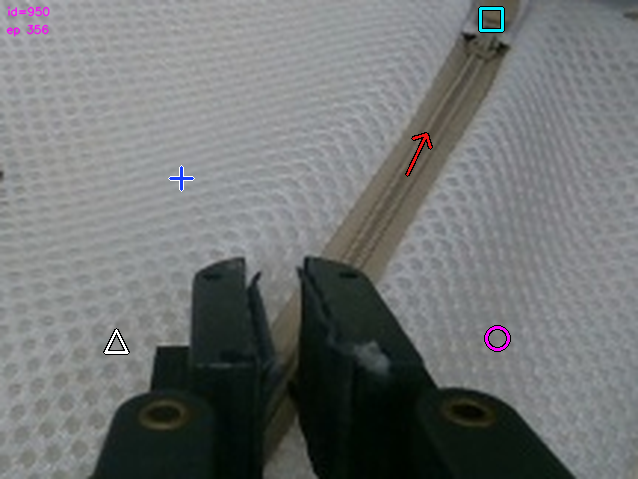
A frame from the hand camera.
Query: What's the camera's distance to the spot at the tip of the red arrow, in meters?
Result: 0.164
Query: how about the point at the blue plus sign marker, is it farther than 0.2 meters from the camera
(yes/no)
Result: No
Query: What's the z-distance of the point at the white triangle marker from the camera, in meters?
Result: 0.109
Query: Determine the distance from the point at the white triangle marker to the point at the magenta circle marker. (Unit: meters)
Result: 0.069
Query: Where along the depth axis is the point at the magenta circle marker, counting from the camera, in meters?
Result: 0.121
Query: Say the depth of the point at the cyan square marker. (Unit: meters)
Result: 0.184
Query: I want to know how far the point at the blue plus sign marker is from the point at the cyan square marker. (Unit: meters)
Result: 0.096
